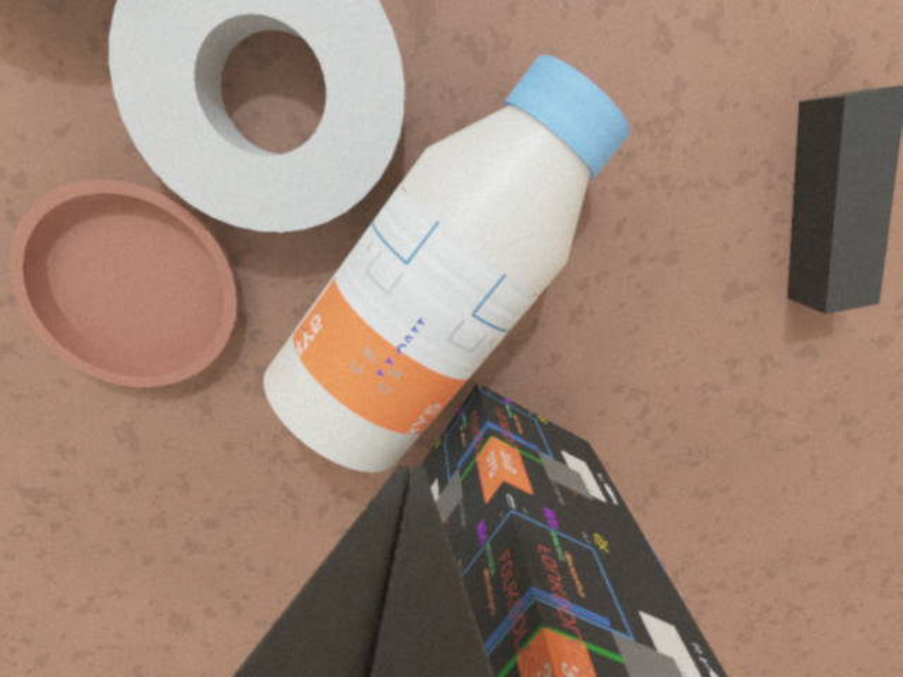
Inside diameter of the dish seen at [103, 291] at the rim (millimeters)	56 mm
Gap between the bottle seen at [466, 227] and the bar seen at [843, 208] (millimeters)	63 mm
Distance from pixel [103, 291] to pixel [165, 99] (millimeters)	66 mm
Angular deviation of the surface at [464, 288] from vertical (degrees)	87°
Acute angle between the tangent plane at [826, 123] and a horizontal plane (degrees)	90°
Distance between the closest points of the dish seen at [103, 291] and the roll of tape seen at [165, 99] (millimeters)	5 mm
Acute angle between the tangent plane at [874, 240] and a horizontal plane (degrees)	0°
